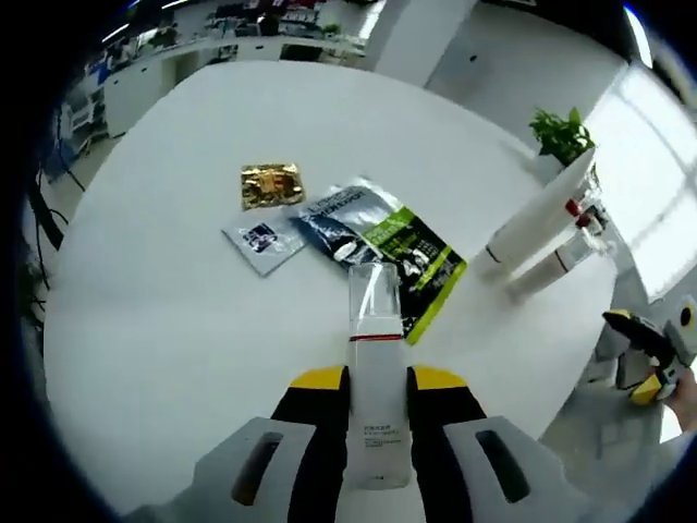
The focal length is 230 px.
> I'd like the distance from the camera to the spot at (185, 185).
17.0 centimeters
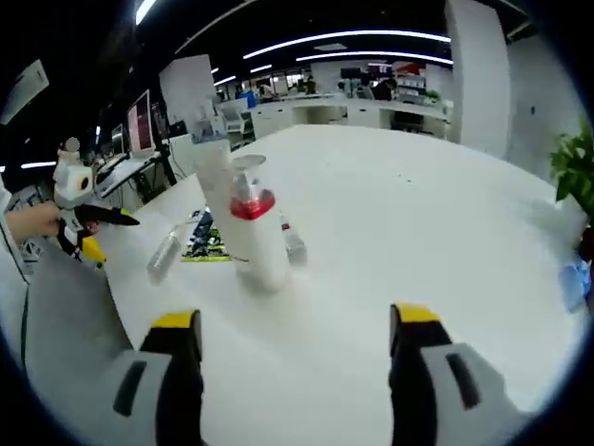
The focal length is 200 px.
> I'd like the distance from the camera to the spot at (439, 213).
31.7 centimeters
